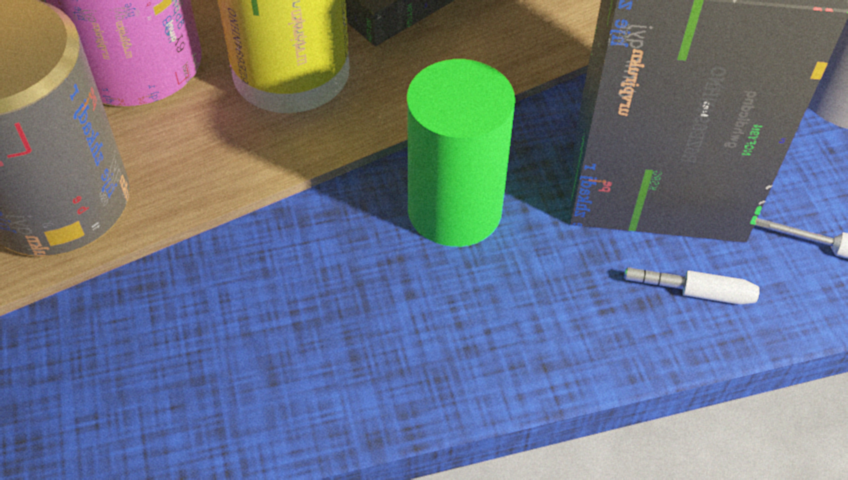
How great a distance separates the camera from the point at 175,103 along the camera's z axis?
58.2cm

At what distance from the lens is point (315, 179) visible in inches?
21.81

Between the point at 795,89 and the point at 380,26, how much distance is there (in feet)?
0.810

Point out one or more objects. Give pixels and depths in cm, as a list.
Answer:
- cylinder (458, 150): 47.4 cm

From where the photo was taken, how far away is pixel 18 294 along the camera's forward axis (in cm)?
50.7

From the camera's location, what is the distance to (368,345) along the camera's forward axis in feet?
1.642

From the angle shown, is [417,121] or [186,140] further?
[186,140]

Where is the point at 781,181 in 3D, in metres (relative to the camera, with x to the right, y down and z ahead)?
(0.193, -0.032, 0.562)

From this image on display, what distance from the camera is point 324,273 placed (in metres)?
0.524

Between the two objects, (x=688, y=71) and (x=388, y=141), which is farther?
(x=388, y=141)

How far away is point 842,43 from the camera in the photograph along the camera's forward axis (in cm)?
55.1

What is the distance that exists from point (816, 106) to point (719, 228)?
115 mm

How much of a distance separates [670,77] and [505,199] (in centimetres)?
13.1

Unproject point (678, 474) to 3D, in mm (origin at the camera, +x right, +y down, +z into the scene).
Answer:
(278, 256, 1135)

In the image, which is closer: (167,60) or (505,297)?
(505,297)

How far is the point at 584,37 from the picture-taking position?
0.617 metres

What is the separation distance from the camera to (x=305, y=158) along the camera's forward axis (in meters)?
0.560

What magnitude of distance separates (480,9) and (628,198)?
0.176m
